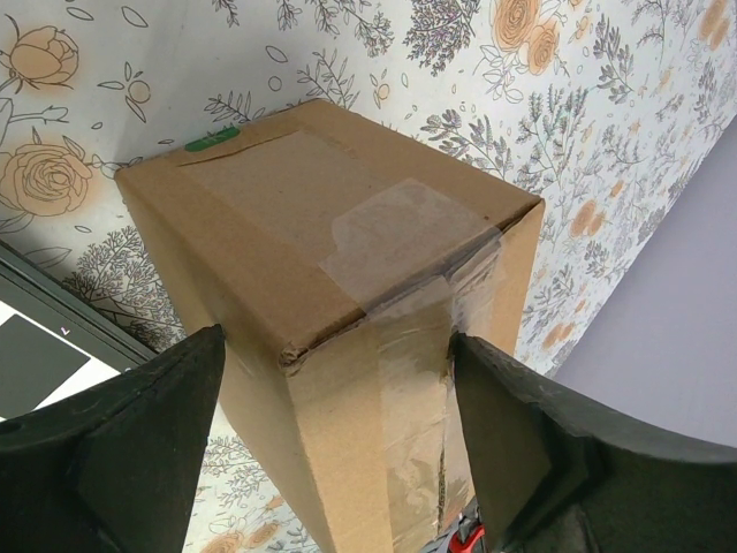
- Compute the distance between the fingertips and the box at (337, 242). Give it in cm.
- Close to 3.4 cm.
